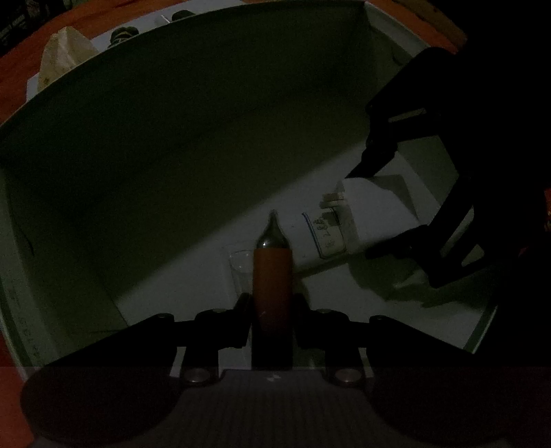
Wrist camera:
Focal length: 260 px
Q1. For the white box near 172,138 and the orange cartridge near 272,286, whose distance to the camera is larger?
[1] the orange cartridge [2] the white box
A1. [2] the white box

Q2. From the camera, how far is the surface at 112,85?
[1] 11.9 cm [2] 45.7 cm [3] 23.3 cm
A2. [1] 11.9 cm

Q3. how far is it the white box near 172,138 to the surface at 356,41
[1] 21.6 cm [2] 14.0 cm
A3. [1] 21.6 cm

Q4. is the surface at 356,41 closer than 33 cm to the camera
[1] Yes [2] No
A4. [1] Yes

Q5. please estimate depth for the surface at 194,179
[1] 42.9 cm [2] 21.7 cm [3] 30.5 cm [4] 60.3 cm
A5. [2] 21.7 cm

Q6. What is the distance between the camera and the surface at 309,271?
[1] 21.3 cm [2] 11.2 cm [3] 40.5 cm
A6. [1] 21.3 cm

